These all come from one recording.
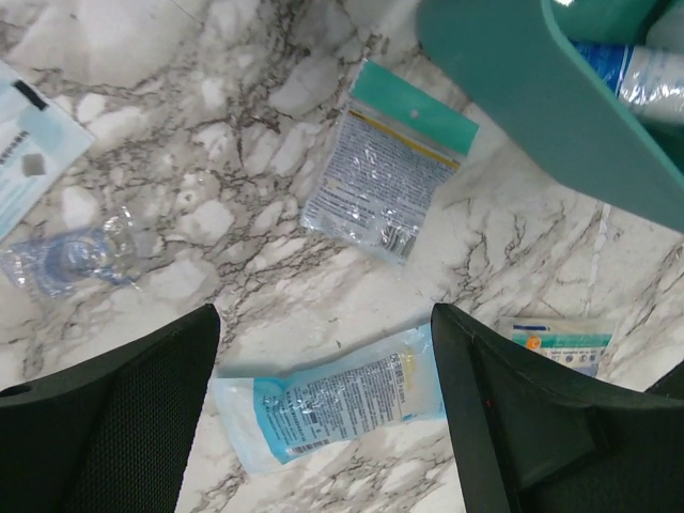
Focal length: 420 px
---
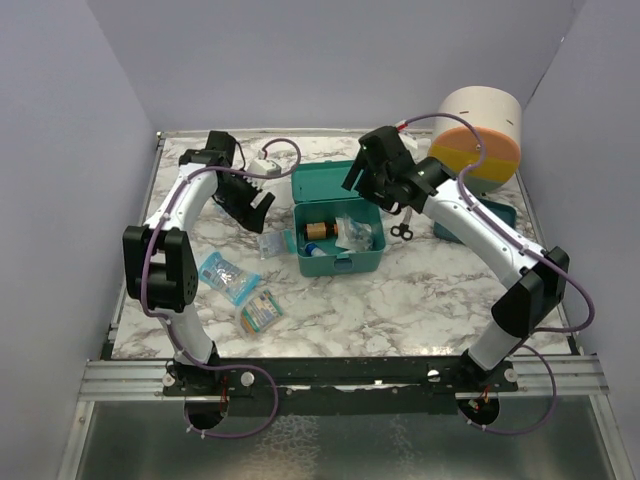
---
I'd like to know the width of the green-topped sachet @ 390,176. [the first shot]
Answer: 0.065 meters.
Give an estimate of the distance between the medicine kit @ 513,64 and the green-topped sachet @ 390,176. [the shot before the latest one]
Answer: 0.095 meters.
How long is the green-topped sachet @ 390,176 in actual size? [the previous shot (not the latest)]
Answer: 0.092 meters.
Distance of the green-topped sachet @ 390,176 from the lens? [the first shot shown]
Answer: 0.234 meters.
